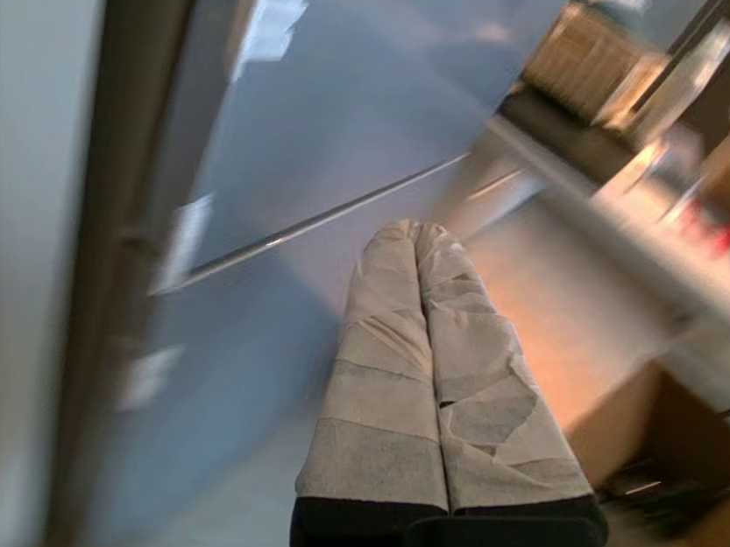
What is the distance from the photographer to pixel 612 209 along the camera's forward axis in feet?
2.97

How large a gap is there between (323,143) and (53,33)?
24.4 centimetres

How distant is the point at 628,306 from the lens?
2.41 meters

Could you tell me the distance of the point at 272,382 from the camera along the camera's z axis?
2.951 ft

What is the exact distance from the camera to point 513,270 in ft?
7.35

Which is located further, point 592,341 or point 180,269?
point 592,341

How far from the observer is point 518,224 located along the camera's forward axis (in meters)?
2.49

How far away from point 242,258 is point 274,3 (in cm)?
27.0

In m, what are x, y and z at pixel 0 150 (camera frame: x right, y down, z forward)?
(-0.225, -0.076, 0.350)

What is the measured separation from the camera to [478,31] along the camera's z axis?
0.63m

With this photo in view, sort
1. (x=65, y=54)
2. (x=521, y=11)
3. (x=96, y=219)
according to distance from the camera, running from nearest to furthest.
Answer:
(x=65, y=54), (x=96, y=219), (x=521, y=11)

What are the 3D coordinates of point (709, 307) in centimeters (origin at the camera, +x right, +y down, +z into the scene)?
(47.4, 4.7, 79.9)

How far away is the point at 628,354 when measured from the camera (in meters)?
2.16

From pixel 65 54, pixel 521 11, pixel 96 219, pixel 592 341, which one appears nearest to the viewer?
pixel 65 54

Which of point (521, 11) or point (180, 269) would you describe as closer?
point (180, 269)

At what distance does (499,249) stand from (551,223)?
1.436 feet

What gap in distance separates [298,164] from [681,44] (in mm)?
2316

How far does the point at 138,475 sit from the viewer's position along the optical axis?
27.73 inches

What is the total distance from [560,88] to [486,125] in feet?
1.05

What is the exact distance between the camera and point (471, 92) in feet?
2.48

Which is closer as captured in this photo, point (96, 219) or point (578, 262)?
point (96, 219)

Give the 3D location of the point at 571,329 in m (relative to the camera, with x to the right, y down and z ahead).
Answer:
(0.753, 0.204, 2.128)

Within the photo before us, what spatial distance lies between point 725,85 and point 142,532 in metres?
2.68
